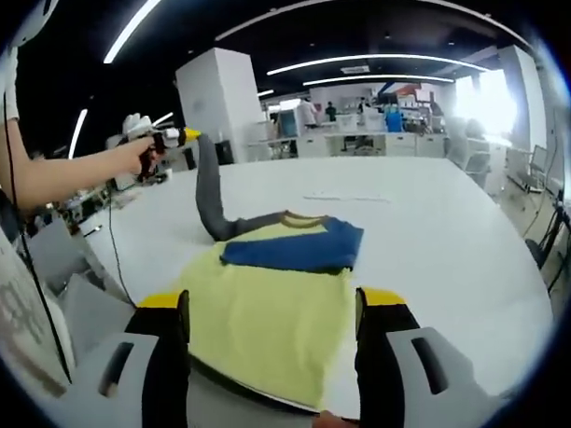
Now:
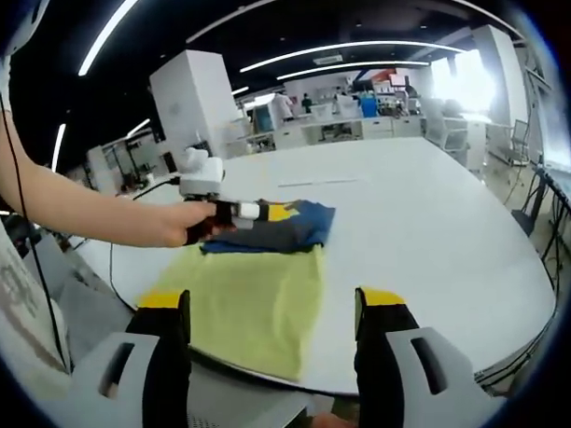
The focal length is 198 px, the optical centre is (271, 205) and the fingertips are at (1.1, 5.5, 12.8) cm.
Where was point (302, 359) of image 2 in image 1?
[325, 386]
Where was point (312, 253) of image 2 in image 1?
[339, 276]
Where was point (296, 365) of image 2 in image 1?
[318, 391]
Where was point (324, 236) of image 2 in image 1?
[352, 259]
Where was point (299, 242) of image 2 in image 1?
[325, 263]
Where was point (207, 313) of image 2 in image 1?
[224, 331]
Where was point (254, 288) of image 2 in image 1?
[276, 307]
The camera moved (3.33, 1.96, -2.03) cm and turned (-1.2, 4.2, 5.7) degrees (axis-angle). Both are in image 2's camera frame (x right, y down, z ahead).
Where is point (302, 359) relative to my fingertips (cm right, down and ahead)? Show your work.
In image 1: (325, 386)
Lens distortion: too large to triangulate
Depth ≈ 18.4 cm
Right of the camera ≈ 3.8 cm
Down from the camera ≈ 18.6 cm
From the fingertips = (right, down, depth) - fingertips = (3.8, 18.6, 18.4) - (1.1, 5.5, 12.8) = (2.7, 13.1, 5.6) cm
Would closing now pinch that exact spot? no
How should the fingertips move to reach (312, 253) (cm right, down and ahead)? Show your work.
In image 1: (339, 276)
Lens distortion: too large to triangulate
Depth ≈ 35.6 cm
Right of the camera ≈ 7.6 cm
Down from the camera ≈ 8.8 cm
From the fingertips = (right, down, depth) - fingertips = (7.6, 8.8, 35.6) - (1.1, 5.5, 12.8) = (6.5, 3.3, 22.8) cm
Would closing now pinch that exact spot? no
